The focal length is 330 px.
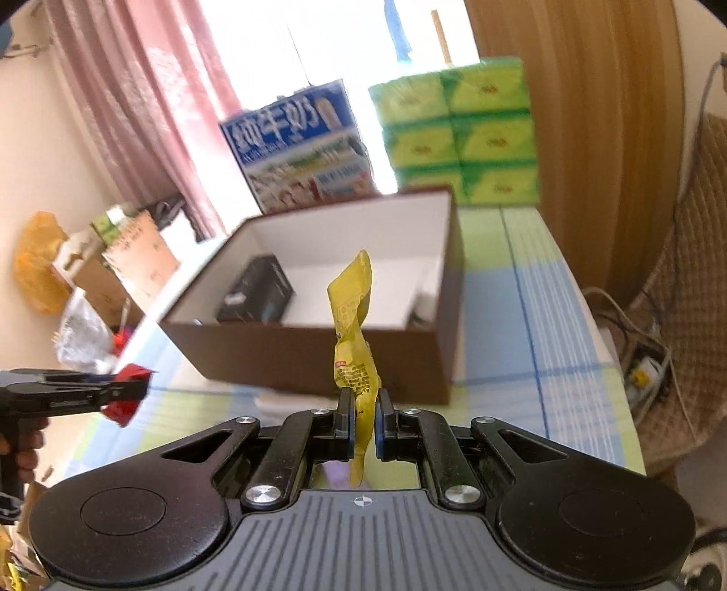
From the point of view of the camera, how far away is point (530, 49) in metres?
0.41

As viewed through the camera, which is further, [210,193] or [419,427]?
[210,193]

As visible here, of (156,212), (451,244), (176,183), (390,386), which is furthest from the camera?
(176,183)

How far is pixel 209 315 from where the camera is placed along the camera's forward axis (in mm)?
458

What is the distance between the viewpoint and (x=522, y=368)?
324 mm

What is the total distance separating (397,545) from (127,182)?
2.22m

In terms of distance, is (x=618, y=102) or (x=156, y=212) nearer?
(x=618, y=102)

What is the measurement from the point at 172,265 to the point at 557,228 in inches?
60.48

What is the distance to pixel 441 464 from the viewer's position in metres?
0.07

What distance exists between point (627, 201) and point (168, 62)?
1.85 metres

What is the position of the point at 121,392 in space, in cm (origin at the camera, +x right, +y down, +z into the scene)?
(-21.2, 6.8, 23.8)

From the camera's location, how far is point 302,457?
71 millimetres

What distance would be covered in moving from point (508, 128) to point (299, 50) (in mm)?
1342

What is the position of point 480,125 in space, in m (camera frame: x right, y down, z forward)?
(0.187, -0.301, 0.457)

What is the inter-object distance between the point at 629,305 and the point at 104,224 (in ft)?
6.60

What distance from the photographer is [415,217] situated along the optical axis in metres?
0.45

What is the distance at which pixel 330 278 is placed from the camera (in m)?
0.53

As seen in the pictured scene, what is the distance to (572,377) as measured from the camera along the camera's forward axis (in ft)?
0.97

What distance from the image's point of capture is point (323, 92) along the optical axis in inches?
18.23

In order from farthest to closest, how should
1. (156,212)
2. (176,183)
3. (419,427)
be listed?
(176,183)
(156,212)
(419,427)

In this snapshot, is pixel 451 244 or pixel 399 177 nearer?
pixel 451 244

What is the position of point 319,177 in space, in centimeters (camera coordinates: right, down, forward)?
(-7.7, -24.3, 56.4)

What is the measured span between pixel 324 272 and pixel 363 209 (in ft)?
0.43
